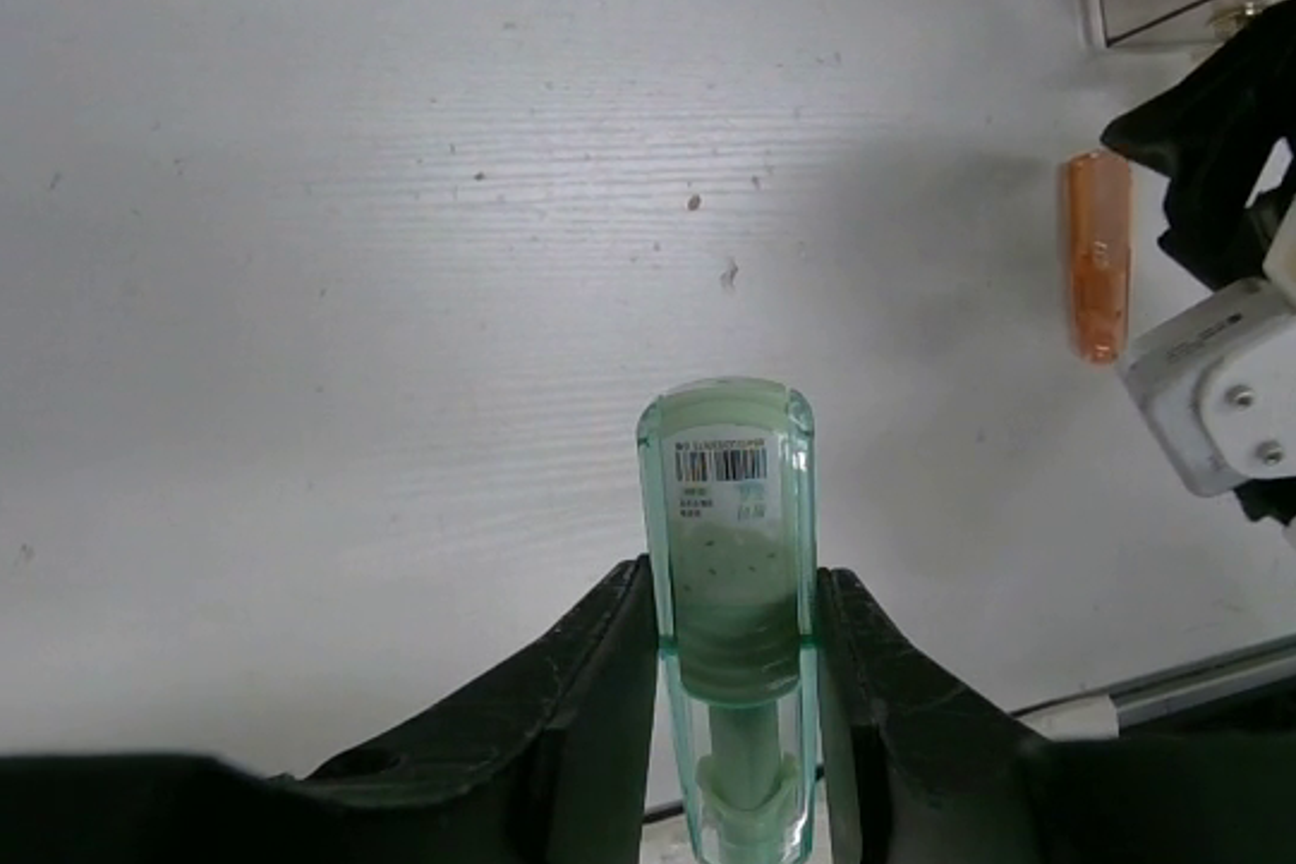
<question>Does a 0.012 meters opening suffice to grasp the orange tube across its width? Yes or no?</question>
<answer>no</answer>
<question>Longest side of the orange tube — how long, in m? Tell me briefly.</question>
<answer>Estimated 0.084 meters.</answer>
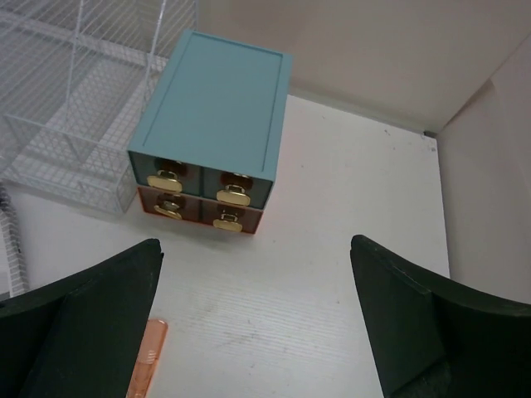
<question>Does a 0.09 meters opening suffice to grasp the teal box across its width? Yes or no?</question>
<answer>no</answer>
